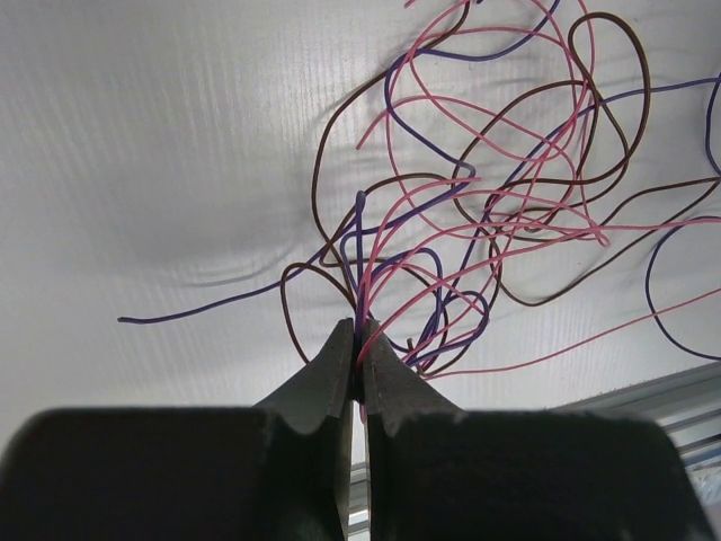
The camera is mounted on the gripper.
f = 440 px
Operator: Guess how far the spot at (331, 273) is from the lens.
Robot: Somewhere near 0.215 meters.
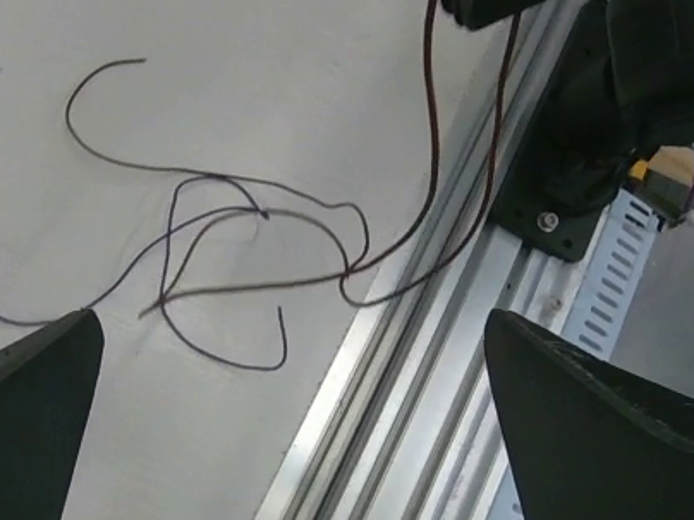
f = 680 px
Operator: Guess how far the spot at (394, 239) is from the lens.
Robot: Somewhere near 0.443 meters.
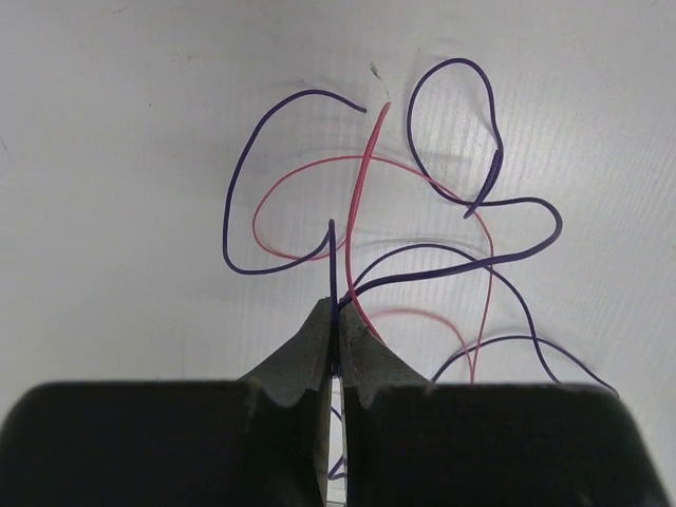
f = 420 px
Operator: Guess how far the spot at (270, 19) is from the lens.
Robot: Somewhere near 0.177 meters.
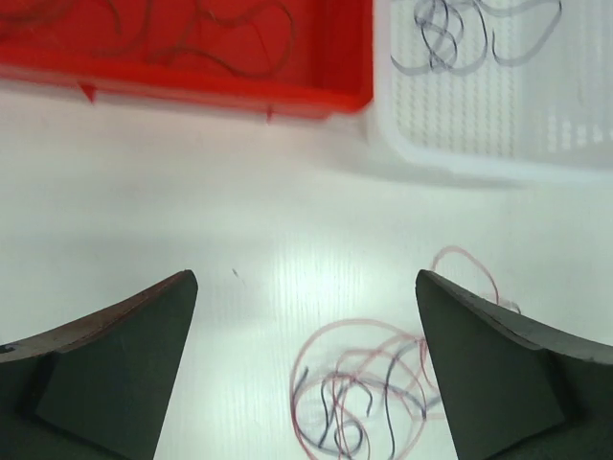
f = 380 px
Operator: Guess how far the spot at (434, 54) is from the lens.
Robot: Somewhere near 0.379 meters.
